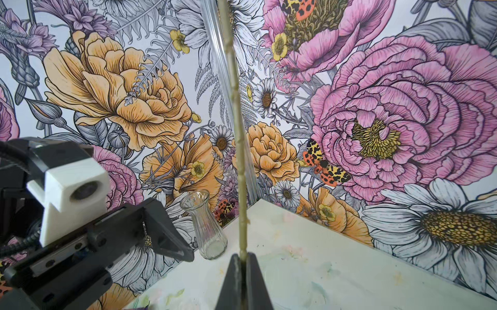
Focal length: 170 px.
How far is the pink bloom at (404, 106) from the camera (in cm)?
32.5
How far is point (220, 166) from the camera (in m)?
0.748
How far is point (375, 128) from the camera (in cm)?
39.9
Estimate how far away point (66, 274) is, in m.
0.159
